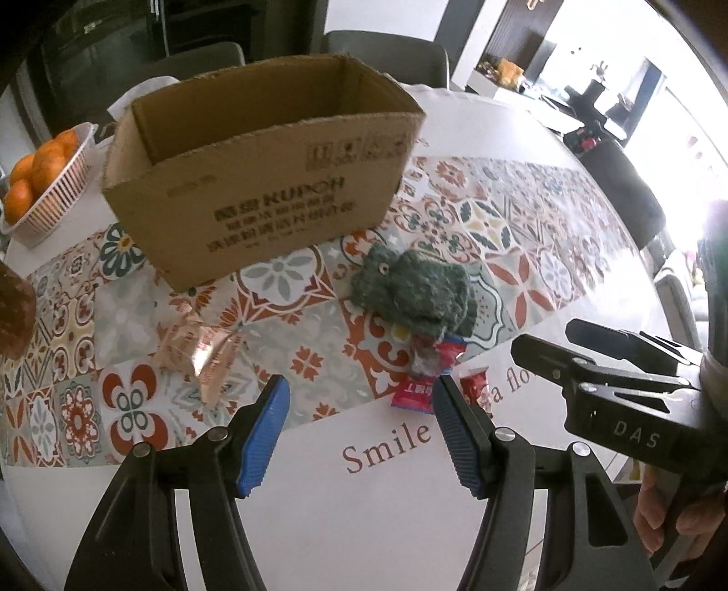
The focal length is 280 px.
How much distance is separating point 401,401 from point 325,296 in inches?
4.65

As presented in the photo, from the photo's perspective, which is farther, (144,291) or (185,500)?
(144,291)

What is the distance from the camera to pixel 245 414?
0.087m

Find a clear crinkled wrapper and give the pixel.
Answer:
[199, 350]

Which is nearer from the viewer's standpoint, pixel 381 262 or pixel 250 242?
pixel 250 242

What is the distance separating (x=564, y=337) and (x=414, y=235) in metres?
0.243

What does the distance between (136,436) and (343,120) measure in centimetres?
31.2

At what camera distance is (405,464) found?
0.218 meters

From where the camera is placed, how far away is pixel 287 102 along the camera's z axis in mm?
232

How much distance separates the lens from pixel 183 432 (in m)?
0.193

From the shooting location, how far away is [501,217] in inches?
13.97

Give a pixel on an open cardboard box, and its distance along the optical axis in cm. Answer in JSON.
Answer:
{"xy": [255, 181], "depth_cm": 16.4}

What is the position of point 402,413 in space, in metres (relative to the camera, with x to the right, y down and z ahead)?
(0.038, 0.093, 0.235)

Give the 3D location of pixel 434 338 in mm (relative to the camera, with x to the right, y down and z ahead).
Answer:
(64, 25, 234)

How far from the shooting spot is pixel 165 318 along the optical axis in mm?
225

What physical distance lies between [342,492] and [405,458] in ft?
0.207

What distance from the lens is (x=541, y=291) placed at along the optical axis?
319 mm

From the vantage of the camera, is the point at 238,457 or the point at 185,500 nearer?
the point at 238,457

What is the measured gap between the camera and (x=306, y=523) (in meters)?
0.184
